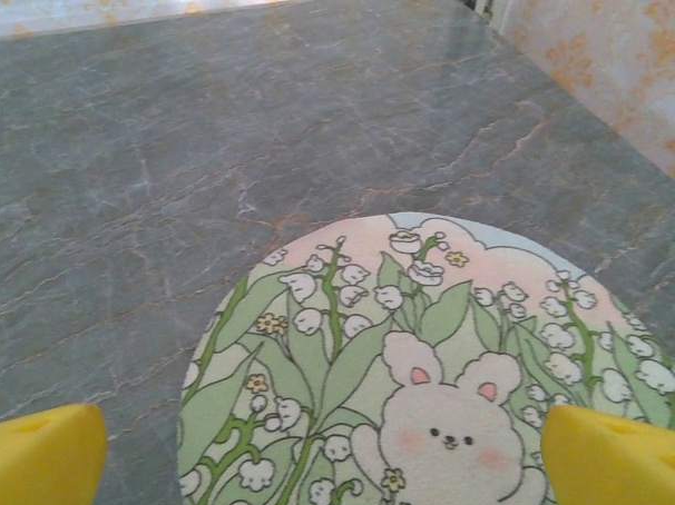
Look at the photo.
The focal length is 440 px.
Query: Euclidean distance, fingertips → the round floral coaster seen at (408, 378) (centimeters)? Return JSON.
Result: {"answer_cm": 7.4}
